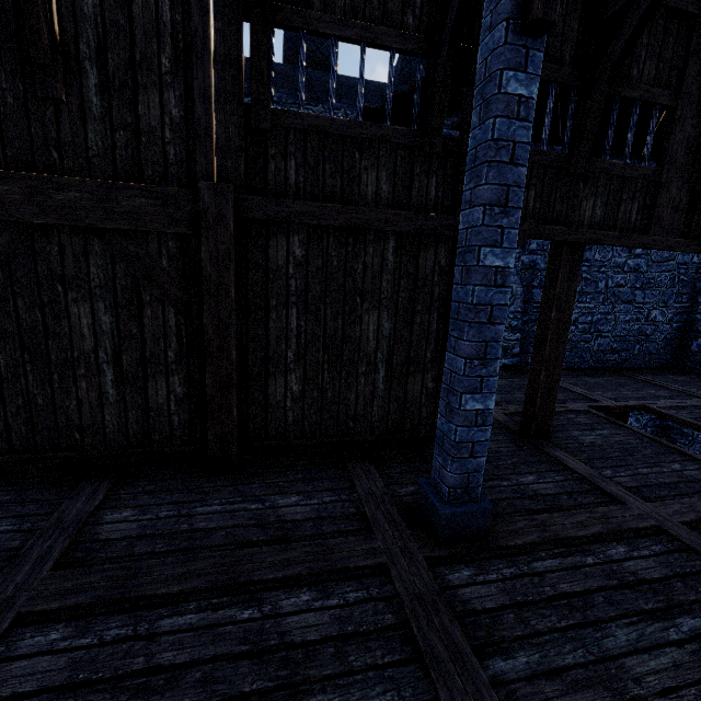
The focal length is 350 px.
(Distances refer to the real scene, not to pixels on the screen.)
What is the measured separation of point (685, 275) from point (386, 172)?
11.8 meters

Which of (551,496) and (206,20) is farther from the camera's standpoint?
(551,496)

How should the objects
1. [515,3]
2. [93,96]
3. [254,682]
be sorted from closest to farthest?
[254,682] → [515,3] → [93,96]

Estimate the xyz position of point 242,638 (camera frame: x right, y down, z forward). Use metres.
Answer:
(-0.72, 1.92, 2.34)

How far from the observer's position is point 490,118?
2.61 metres

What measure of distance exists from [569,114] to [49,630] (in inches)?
280

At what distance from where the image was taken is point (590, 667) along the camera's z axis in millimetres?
2279

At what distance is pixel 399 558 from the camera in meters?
3.04

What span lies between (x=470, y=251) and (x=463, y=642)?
9.27 feet

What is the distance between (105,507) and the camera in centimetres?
352

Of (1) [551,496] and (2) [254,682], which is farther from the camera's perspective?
(1) [551,496]

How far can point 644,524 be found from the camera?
366cm

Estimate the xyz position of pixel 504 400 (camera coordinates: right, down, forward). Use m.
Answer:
(3.25, 1.05, 7.41)

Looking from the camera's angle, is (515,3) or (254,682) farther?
(515,3)

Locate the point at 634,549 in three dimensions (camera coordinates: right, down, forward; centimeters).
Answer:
(271, 190, 334)

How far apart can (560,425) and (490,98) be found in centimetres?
553

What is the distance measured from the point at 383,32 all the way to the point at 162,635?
5683 mm

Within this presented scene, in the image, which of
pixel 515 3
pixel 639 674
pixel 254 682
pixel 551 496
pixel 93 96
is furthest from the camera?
pixel 551 496

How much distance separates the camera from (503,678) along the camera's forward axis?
86.2 inches

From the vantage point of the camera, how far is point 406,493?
4.02 m

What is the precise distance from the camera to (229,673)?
2.14m

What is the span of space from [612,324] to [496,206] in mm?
10317

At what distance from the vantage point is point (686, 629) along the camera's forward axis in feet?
8.45
